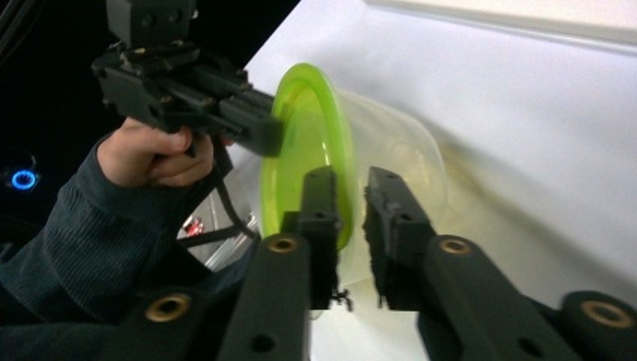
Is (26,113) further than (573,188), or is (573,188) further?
(26,113)

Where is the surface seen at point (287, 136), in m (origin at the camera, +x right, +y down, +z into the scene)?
(-0.016, -0.024, 0.178)

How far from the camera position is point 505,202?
0.151 metres

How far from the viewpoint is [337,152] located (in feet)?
0.377

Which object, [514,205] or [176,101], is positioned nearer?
[514,205]

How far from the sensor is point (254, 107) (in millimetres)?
182

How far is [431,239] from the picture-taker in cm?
7.4

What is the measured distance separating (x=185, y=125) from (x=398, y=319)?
0.513ft

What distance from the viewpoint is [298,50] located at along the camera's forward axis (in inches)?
15.59

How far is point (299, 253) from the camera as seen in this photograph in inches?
2.70

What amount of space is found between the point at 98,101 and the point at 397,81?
3.668 ft

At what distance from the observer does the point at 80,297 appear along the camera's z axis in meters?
0.292

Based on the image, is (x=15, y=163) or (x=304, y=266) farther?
(x=15, y=163)

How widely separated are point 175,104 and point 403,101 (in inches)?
5.86

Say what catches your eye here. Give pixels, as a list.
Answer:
- clear container (406, 160)

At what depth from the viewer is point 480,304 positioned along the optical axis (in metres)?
0.054

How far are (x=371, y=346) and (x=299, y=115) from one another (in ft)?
0.401

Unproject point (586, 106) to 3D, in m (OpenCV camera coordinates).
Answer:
(0.121, -0.033, 0.146)
